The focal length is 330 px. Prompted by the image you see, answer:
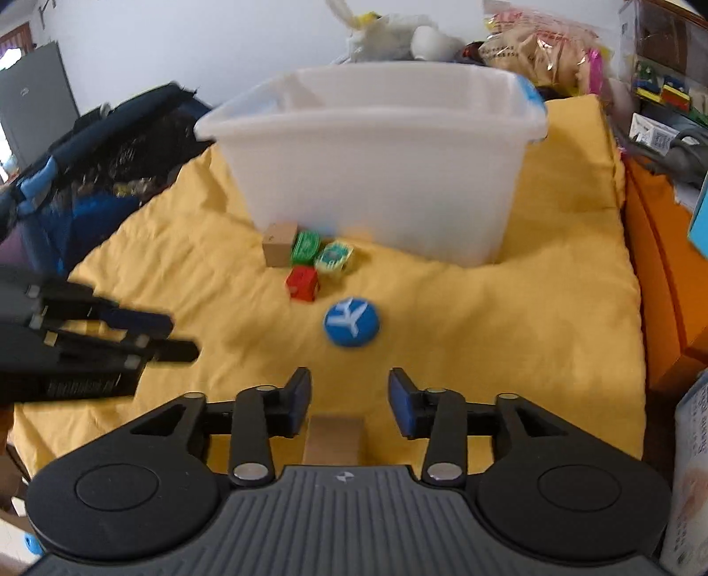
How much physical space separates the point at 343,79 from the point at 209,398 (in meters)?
0.33

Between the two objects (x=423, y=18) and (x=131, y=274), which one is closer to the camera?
(x=131, y=274)

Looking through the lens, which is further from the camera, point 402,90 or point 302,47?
point 302,47

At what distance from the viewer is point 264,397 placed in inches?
3.62

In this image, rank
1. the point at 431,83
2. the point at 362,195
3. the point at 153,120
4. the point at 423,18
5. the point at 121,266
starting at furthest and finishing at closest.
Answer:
1. the point at 153,120
2. the point at 423,18
3. the point at 121,266
4. the point at 431,83
5. the point at 362,195

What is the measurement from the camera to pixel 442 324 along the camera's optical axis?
8.61 inches

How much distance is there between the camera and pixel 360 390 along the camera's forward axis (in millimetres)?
197

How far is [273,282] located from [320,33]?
0.73m

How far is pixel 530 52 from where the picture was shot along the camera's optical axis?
34.1 cm

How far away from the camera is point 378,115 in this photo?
170 millimetres

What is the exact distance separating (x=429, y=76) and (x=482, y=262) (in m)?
0.20

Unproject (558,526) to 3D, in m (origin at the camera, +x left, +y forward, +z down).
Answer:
(-0.035, 0.037, 0.038)

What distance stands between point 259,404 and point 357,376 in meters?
0.12

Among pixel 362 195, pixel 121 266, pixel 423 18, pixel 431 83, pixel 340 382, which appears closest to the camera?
pixel 340 382

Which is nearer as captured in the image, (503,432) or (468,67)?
(503,432)

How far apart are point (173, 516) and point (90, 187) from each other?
1292 millimetres

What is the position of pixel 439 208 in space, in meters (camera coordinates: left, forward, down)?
(-0.064, 0.225, -0.064)

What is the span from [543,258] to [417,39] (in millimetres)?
508

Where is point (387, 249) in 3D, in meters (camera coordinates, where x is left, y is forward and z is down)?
(-0.031, 0.273, -0.041)

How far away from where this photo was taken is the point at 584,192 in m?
0.28

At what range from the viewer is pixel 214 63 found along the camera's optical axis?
0.80 metres

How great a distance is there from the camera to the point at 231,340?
236 millimetres

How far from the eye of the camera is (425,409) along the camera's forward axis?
9.3 cm
